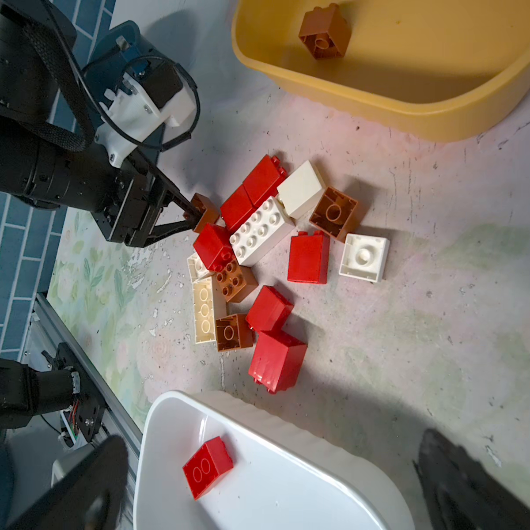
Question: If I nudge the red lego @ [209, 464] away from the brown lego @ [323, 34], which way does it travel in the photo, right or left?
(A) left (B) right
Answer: A

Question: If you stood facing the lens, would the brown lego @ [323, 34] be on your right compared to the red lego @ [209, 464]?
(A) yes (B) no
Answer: B

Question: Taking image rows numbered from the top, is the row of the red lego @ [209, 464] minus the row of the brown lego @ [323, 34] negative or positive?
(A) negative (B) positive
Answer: B

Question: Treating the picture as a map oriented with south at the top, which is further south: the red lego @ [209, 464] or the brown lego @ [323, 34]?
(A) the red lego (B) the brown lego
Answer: B

